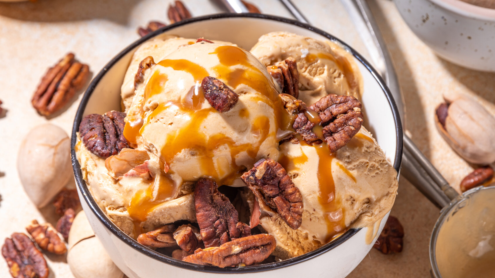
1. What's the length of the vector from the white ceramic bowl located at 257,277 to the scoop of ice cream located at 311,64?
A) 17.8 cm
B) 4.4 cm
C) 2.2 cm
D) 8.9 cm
D
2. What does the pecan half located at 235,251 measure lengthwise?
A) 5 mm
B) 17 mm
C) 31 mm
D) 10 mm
C
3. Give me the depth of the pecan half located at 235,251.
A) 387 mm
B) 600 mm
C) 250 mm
C
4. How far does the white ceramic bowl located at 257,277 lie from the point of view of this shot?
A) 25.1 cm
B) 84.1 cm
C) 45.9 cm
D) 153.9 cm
A
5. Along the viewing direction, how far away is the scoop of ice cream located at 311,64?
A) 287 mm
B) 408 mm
A
